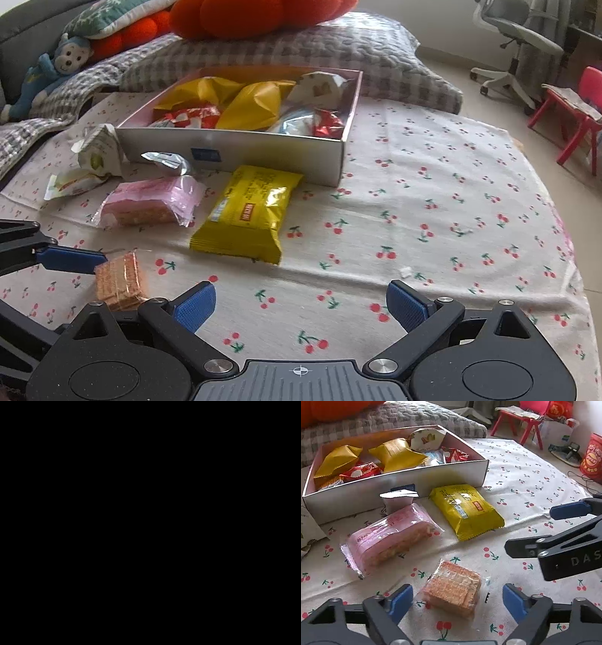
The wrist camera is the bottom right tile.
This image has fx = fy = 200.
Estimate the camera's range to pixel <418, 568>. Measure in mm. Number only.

180

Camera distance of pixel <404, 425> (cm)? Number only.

39.6

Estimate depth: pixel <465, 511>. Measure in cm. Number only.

21.4

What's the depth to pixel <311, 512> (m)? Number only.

0.193

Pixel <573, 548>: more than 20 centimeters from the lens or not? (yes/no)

no

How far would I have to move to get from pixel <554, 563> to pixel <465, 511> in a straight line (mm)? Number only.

123

